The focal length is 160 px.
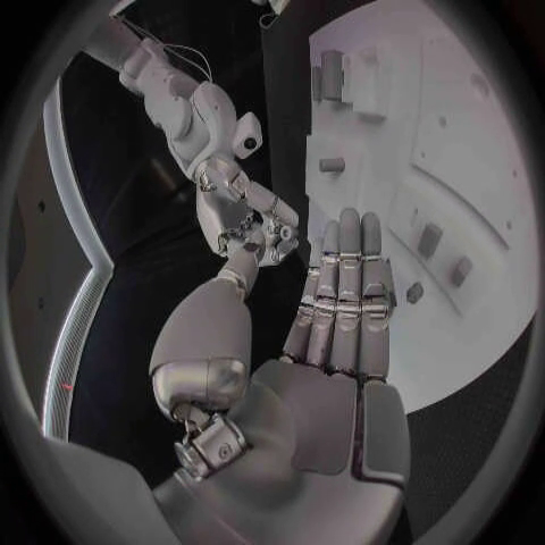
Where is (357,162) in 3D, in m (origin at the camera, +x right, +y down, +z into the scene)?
(0.109, -0.117, 0.170)

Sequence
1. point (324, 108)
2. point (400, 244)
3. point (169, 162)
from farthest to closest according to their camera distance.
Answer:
1. point (169, 162)
2. point (324, 108)
3. point (400, 244)

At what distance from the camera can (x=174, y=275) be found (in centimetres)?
102.9

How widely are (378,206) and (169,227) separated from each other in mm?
1462

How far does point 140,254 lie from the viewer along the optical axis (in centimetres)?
116.2

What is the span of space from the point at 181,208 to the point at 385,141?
1.35 m

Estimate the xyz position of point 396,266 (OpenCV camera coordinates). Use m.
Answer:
(0.144, -0.006, 0.150)

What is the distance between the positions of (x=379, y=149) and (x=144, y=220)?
151.2 centimetres

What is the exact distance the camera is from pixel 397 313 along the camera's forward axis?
0.16 meters

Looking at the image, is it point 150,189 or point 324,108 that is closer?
point 324,108

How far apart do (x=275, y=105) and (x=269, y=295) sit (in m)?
0.76

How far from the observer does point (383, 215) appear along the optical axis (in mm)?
156

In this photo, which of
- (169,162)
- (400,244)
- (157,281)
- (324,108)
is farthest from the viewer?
(157,281)

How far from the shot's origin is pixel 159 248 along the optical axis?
121.5 cm

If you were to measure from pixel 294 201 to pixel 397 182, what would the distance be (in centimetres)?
31.4

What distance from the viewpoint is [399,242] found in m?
0.14

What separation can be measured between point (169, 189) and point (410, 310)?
135.5 centimetres

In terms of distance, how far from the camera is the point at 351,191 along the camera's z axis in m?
0.19

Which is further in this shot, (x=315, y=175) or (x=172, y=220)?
(x=172, y=220)

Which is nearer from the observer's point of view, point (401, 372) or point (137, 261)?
point (401, 372)

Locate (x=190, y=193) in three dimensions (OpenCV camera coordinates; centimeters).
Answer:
(-66.7, -49.3, 104.5)

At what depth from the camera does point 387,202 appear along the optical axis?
0.14 metres

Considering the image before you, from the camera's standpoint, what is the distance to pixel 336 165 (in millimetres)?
180
